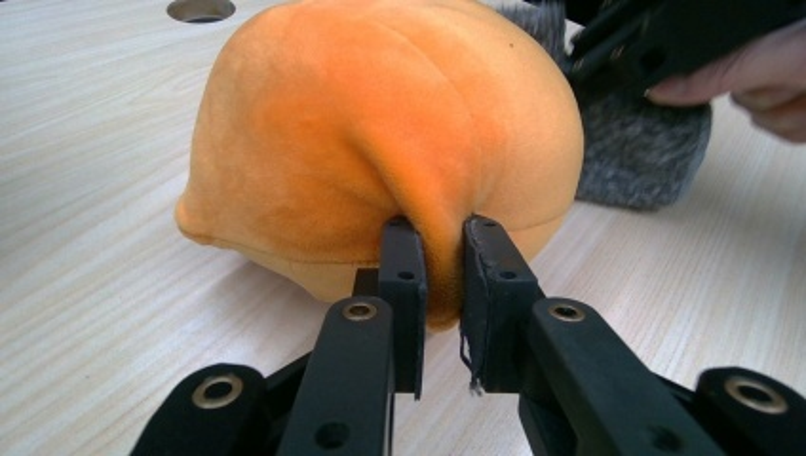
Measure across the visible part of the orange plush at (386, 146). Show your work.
Actual span ≈ 11.2 cm
Opposite edges: (204, 95), (572, 199)
Span in pixels = √((572 − 204)² + (199 − 95)²) = 382 px
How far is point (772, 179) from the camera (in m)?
0.257
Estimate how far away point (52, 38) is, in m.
0.269
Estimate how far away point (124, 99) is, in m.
0.237
